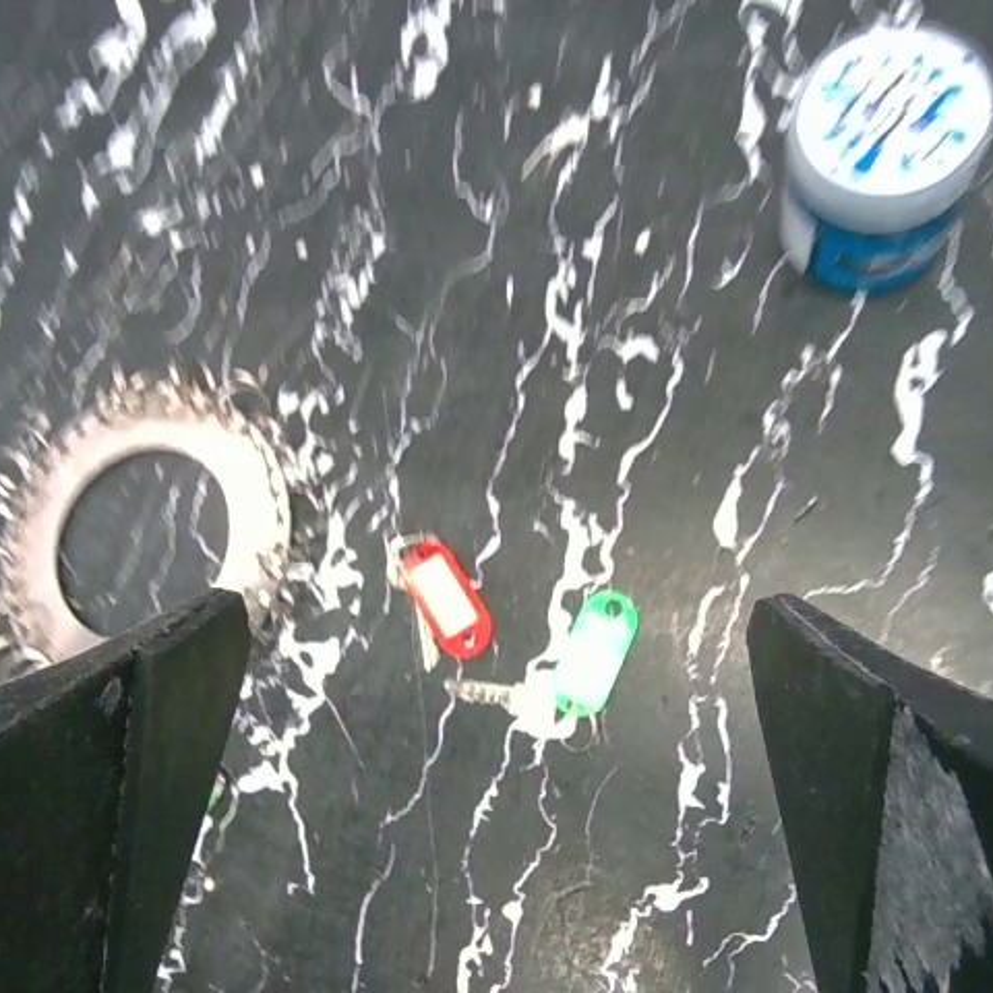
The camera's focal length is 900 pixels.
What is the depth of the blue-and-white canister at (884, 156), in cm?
29.0
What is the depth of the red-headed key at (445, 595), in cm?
36.3
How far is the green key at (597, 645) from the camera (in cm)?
33.8
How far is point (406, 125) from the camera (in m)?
0.41
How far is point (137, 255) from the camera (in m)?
0.43
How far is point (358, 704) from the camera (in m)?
0.35
